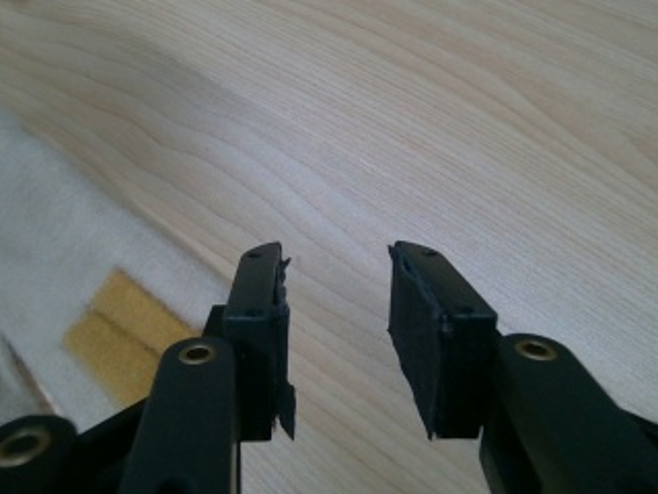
Pick the nearer of the flat glove near 19,268 and point 229,73.
Answer: the flat glove near 19,268
Measure point 389,153 to the flat glove near 19,268, straight line.
Answer: approx. 17.7cm
What depth would a depth sensor at the camera report for point 436,318?
Answer: approx. 7.3cm
distance from camera to point 486,42?
Answer: approx. 23.3cm
what is distance between point 436,318 and point 87,342
Answer: approx. 15.8cm
Is the camera closer to point 87,342 than to point 389,153? Return a boolean.
Answer: true
What is the depth value of point 134,307?
Answer: approx. 18.2cm
What's the distance to point 648,330 from the camera position?
Answer: approx. 17.2cm
